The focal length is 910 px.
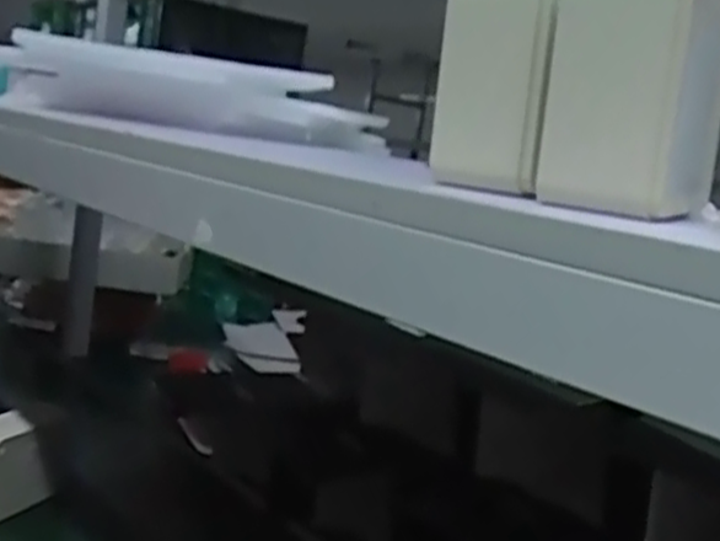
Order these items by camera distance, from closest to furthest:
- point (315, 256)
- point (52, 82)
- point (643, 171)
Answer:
point (643, 171) < point (315, 256) < point (52, 82)

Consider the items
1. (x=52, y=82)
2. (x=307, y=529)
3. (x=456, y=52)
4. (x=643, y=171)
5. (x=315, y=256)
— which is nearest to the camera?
(x=643, y=171)

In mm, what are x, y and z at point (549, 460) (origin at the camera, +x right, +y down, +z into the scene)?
(181, 181, 879)

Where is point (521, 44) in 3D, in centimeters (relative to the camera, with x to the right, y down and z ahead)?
(7.5, -10.5, 42.7)

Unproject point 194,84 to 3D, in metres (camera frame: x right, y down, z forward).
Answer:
(-0.157, -0.176, 0.856)

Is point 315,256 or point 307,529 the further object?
point 307,529

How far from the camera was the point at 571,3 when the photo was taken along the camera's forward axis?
1.298 ft

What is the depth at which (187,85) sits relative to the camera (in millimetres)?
858

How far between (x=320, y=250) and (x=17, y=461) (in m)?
0.637

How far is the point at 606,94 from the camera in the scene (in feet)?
1.280

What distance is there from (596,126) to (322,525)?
723mm

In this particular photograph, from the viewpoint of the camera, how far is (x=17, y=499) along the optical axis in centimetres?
99.0

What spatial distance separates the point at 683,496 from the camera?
0.712 meters

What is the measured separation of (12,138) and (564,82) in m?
0.517

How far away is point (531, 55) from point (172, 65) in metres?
0.492

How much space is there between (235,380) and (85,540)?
27.1 centimetres

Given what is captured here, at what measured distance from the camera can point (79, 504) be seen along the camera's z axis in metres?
1.085

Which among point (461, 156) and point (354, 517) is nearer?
point (461, 156)

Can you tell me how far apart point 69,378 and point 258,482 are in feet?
2.003

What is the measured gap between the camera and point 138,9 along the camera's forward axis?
2497mm

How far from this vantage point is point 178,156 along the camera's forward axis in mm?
533

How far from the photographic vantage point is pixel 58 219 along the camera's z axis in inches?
62.75

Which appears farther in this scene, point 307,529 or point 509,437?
point 307,529
